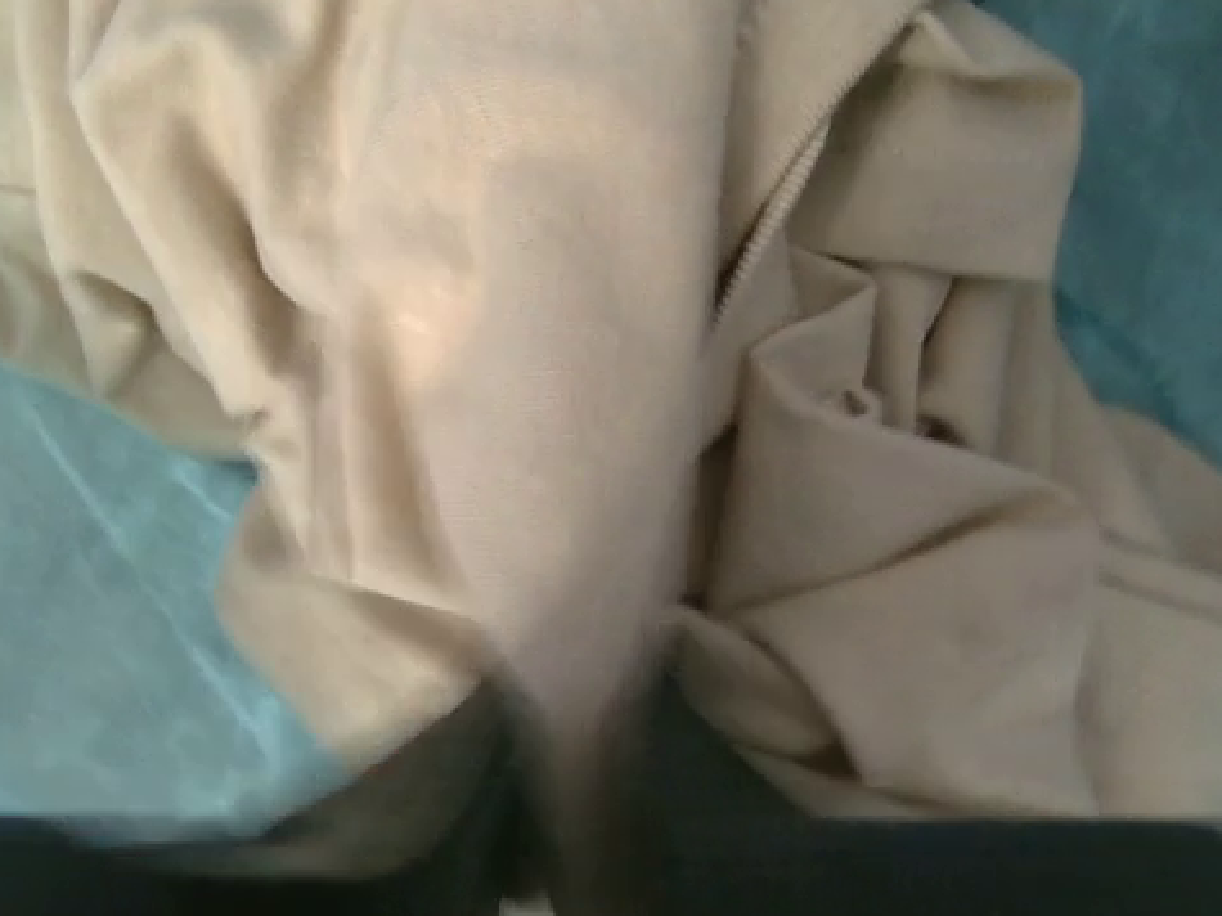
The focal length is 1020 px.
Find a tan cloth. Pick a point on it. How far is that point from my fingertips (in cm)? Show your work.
Where the fingertips would meet: pixel (589, 648), depth ≈ 14.9 cm
Tan cloth: pixel (379, 199), depth ≈ 13.4 cm
Ahead = object depth - fingertip depth = 13.4 - 14.9 = -1.5 cm
Right of the fingertips ≈ -2.7 cm
Down from the fingertips ≈ -6.1 cm
Distance = √(ahead² + right² + down²) = √((-1.5)² + (-2.7)² + (-6.1)²) = 6.8 cm
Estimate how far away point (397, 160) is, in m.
0.131
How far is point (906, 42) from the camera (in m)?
0.127
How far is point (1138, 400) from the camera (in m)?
0.173
